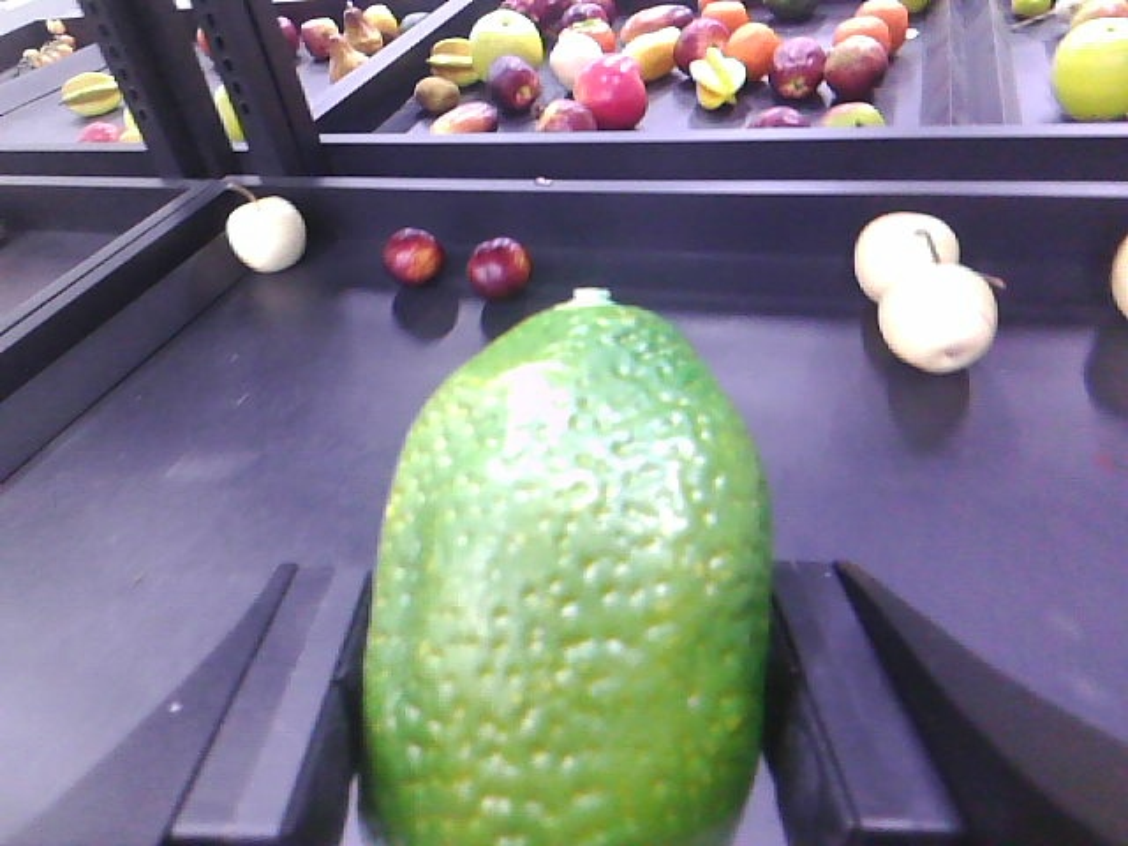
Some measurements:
[request] I'm about to grab the glossy red fruit at pixel (413,251). How wide is it? [inches]
[reply] about 2.3 inches
[request] Tell me: the bumpy green fruit at pixel (566,653) or the glossy red fruit at pixel (413,251), which is nearer the camera?
[reply] the bumpy green fruit
[request] how far is the bumpy green fruit at pixel (566,653) from the glossy red fruit at pixel (413,251) in real life
[inches]
[reply] about 32.0 inches
